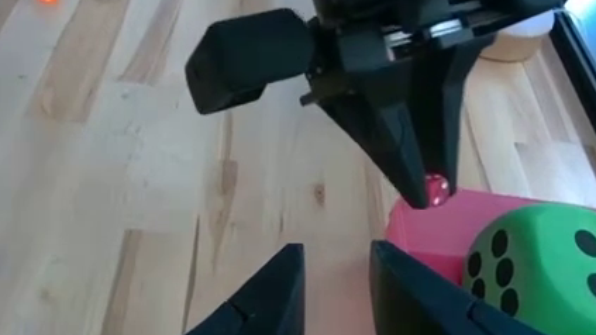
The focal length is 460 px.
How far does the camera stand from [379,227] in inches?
12.91

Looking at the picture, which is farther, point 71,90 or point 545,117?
point 545,117

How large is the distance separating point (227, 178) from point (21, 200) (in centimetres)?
13.0

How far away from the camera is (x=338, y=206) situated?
0.332 meters

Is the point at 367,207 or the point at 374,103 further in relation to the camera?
the point at 367,207

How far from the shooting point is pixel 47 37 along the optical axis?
1.235ft

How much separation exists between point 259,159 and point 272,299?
0.271m

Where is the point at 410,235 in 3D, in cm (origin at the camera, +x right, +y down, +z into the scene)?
(7.6, 4.6, 30.7)

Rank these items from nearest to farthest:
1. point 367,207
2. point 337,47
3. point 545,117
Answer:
point 337,47
point 367,207
point 545,117

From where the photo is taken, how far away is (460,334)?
0.205ft

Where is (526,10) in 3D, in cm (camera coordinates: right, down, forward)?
(10.6, -7.2, 21.5)

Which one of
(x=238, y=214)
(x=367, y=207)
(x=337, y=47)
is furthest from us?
(x=367, y=207)

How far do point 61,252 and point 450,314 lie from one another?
26.4 cm

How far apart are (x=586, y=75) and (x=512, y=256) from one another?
0.315 meters

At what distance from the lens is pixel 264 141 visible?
0.355 m

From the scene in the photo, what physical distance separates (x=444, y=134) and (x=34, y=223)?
245 millimetres

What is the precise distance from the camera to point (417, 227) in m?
0.300

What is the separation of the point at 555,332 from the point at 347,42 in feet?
0.584

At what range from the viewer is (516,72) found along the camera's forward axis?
1.561 ft

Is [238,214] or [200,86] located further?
[238,214]

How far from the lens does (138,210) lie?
0.984 feet

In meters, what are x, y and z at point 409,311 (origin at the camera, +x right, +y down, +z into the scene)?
(0.019, 0.024, 0.076)

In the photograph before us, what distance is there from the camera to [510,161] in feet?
1.300
